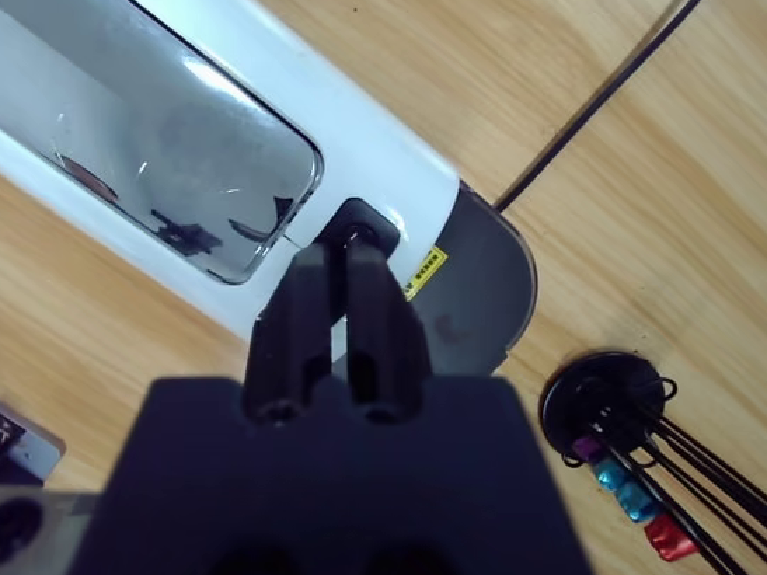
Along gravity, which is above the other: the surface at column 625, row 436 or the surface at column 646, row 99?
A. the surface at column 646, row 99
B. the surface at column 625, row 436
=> B
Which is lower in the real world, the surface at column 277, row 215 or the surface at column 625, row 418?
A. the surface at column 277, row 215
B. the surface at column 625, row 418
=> B
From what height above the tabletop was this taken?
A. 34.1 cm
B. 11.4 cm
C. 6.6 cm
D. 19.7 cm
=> A
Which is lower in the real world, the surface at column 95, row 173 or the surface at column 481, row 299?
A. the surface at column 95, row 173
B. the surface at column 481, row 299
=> B
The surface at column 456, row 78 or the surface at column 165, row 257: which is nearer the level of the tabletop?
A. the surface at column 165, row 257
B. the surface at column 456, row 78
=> B
